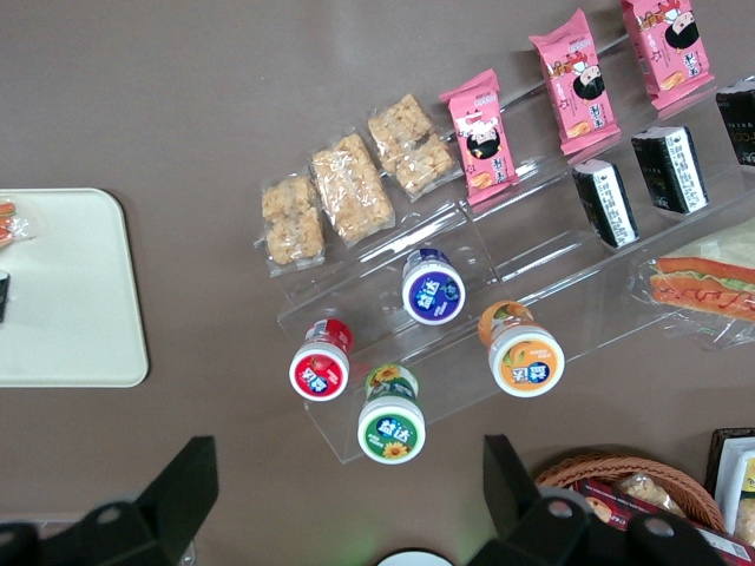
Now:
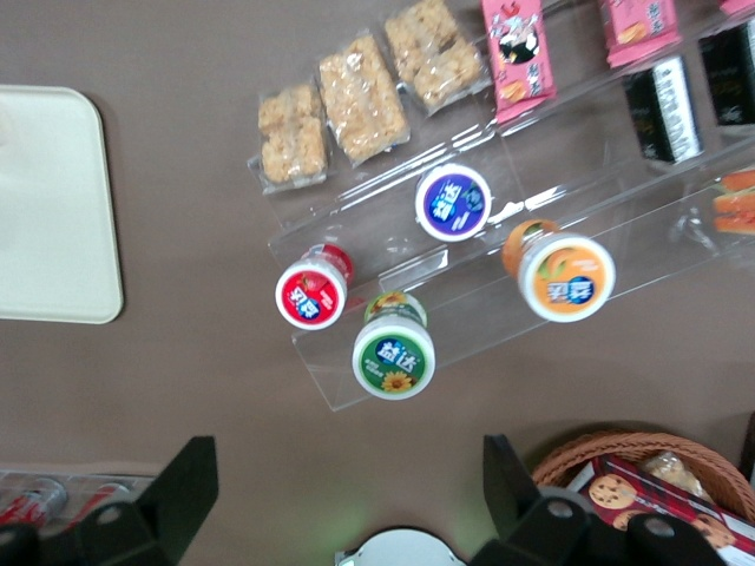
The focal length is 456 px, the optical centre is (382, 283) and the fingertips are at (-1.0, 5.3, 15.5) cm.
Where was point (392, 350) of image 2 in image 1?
[389, 426]
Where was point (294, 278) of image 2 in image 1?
[304, 361]
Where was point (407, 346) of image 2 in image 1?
[402, 422]
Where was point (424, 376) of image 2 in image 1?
[417, 444]
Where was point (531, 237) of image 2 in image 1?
[498, 324]
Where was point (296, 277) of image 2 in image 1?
[306, 360]
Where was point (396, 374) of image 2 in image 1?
[394, 444]
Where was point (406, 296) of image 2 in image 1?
[399, 369]
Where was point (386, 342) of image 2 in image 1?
[384, 420]
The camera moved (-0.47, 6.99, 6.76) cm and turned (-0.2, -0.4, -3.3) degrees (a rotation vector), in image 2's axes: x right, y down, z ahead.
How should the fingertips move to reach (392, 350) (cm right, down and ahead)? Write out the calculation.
In image 1: (389, 426)
Lens distortion: small
Without the rotation = (389, 426) rotated by (0.2, 0.4, 3.3) degrees = (384, 425)
Disparity in y = 425 - 350 = 75 px
Pixels from centre = 425 - 283 = 142 px
Depth = (focal length · move down - pixels from centre · move ahead) / disparity = (456 · 6.99 - 142 · 6.76) / 75 = (3187.44 - 959.92) / 75 = 2227.52 / 75 = 29.7 cm
Right of the camera = (x - centre x) · depth / focal length = (392 - 382) · 29.7 / 456 = 0.7 cm
Down from the camera = (y - centre y) · depth / focal length = (350 - 283) · 29.7 / 456 = 4.4 cm
Offset = (right, down, depth) - fingertips = (0.7, 4.4, 29.7) - (-1.0, 5.3, 15.5) = (1.7, -0.9, 14.2) cm
Between the fingers? no
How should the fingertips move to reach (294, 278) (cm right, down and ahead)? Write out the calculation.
In image 1: (304, 361)
Lens distortion: small
Without the rotation = (304, 361) rotated by (0.2, 0.4, 3.3) degrees = (303, 355)
Disparity in y = 355 - 278 = 77 px
Pixels from centre = 355 - 283 = 72 px
Depth = (focal length · move down - pixels from centre · move ahead) / disparity = (456 · 6.99 - 72 · 6.76) / 77 = (3187.44 - 486.72) / 77 = 2700.72 / 77 = 35.1 cm
Right of the camera = (x - centre x) · depth / focal length = (294 - 382) · 35.1 / 456 = -6.8 cm
Down from the camera = (y - centre y) · depth / focal length = (278 - 283) · 35.1 / 456 = -0.4 cm
Offset = (right, down, depth) - fingertips = (-6.8, -0.4, 35.1) - (-1.0, 5.3, 15.5) = (-5.8, -5.7, 19.6) cm
Between the fingers? no
